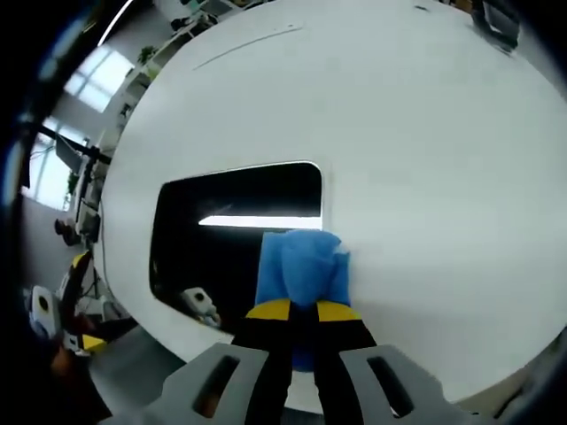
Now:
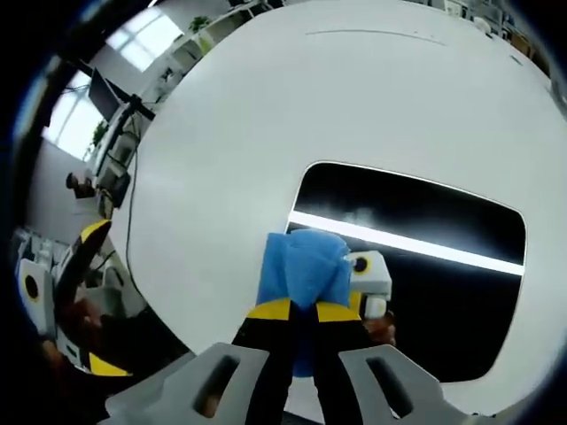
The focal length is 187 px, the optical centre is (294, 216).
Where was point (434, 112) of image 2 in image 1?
[237, 110]
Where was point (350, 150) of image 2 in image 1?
[179, 169]
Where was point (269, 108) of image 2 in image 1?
[155, 152]
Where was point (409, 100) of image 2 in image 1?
[222, 111]
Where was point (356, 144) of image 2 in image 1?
[182, 164]
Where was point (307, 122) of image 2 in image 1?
[167, 157]
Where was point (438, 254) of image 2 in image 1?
[211, 223]
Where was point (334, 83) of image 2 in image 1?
[185, 119]
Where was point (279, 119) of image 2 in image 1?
[157, 159]
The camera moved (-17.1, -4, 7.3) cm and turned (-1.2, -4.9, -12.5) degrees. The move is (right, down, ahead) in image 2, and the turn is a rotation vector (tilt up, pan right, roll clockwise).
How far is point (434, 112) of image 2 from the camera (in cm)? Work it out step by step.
In image 1: (237, 110)
Lens distortion: too large to triangulate
Depth ≈ 13.2 cm
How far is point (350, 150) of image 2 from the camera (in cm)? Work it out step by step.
In image 1: (179, 169)
Lens distortion: too large to triangulate
Depth ≈ 15.4 cm
